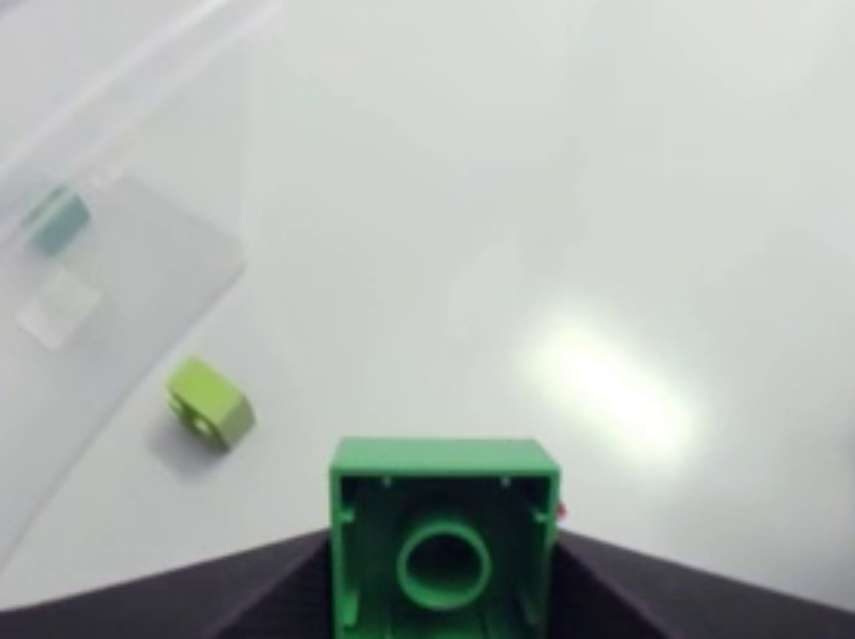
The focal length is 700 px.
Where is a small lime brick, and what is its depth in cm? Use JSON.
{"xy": [204, 397], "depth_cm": 28.2}
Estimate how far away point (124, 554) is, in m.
0.28
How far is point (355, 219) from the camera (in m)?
0.37
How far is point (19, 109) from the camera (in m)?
0.31
